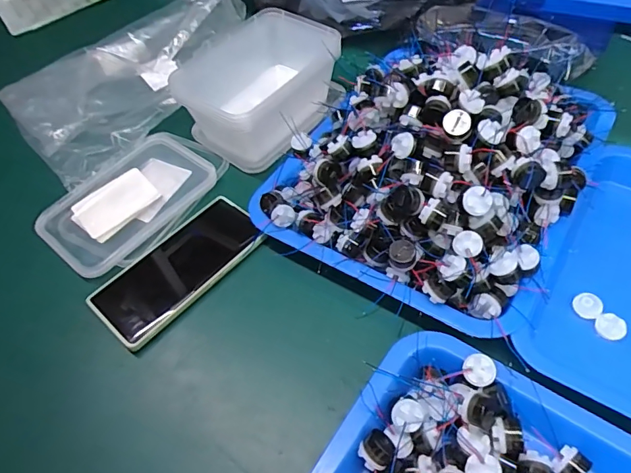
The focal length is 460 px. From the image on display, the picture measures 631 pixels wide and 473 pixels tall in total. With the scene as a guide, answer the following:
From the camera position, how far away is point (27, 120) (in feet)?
1.774

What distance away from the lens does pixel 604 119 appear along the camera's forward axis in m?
0.462

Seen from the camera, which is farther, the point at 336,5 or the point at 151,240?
the point at 336,5

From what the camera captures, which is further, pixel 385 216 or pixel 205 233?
pixel 205 233

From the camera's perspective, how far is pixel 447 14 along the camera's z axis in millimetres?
611

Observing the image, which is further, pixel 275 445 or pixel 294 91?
pixel 294 91

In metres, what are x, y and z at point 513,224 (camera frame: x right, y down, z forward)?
(0.158, -0.010, 0.369)

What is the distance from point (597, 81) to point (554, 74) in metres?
0.221

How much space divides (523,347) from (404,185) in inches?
5.88

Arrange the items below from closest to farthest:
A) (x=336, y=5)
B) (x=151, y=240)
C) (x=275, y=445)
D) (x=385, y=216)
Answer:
(x=275, y=445), (x=385, y=216), (x=151, y=240), (x=336, y=5)

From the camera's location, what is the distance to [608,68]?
66.8 cm

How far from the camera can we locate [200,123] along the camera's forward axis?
516 mm

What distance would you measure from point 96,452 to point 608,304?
417 mm

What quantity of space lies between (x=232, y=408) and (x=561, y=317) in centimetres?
27.1

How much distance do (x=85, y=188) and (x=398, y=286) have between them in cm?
34.4

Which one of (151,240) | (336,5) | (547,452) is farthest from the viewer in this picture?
(336,5)

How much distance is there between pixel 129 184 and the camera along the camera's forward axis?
0.481 meters

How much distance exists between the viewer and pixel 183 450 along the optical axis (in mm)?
337

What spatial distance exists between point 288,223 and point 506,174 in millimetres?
184

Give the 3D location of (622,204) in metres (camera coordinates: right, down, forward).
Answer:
(0.284, -0.030, 0.426)

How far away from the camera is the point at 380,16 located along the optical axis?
0.659 m

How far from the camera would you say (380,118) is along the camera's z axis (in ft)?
1.391

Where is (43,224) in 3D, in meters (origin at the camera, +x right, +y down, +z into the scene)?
(-0.268, -0.011, 0.455)
